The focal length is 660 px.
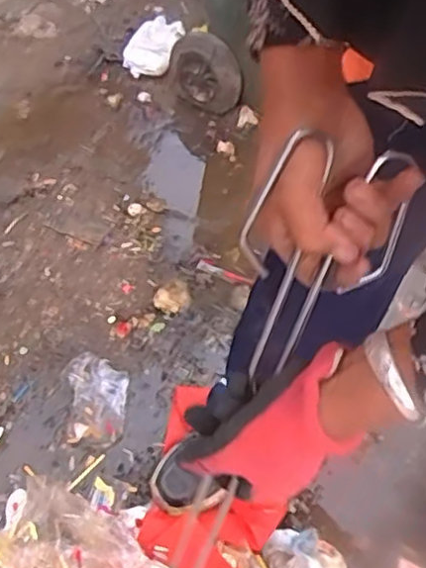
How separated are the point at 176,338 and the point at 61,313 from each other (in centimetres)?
22.8

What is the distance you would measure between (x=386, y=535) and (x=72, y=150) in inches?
42.47

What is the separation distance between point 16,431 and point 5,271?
38.5 cm

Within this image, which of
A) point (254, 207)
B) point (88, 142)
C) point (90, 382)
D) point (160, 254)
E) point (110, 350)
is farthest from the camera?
point (88, 142)

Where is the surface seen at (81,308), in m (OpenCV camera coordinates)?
(-0.252, 0.047, 1.244)

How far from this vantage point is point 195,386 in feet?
3.73

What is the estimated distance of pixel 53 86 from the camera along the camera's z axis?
1.76 m

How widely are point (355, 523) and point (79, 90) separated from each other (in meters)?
1.29

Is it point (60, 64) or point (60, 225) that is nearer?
point (60, 225)

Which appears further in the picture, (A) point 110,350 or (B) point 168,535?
(A) point 110,350

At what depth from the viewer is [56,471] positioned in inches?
40.41

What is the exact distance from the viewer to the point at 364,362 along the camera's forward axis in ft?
1.25

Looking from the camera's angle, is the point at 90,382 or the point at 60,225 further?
the point at 60,225

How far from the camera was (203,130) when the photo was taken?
1.63 m

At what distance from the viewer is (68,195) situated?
4.827 ft

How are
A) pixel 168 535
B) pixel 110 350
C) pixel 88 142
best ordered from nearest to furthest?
pixel 168 535, pixel 110 350, pixel 88 142

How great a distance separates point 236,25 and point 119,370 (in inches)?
32.35

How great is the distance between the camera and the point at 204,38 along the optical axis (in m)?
1.58

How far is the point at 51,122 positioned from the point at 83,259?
0.47 metres

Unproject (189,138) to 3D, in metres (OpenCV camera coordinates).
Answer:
(-0.059, -0.351, 1.626)

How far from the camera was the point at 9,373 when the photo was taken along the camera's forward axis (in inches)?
45.09

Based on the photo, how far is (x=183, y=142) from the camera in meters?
1.61

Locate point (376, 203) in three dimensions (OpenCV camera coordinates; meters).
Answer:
(0.096, -0.047, 0.404)
